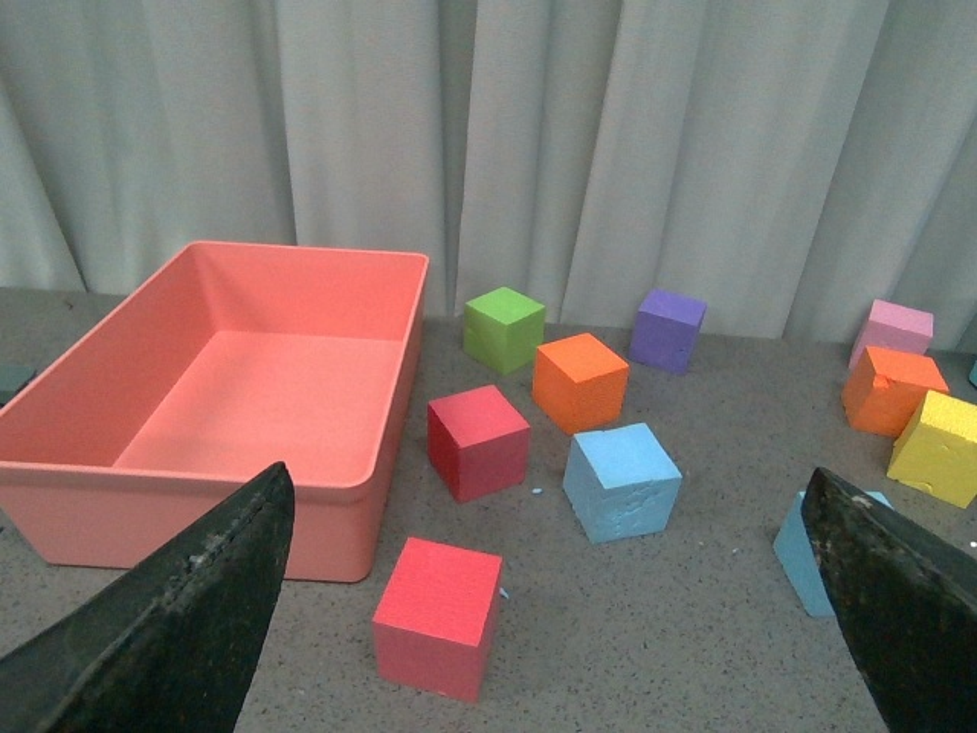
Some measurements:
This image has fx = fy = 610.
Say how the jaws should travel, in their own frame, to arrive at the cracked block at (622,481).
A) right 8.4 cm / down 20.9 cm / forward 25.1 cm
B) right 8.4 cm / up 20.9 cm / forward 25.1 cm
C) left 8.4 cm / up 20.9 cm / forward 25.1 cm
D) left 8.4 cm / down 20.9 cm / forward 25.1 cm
A
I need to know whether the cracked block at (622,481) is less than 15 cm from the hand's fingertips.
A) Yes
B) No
B
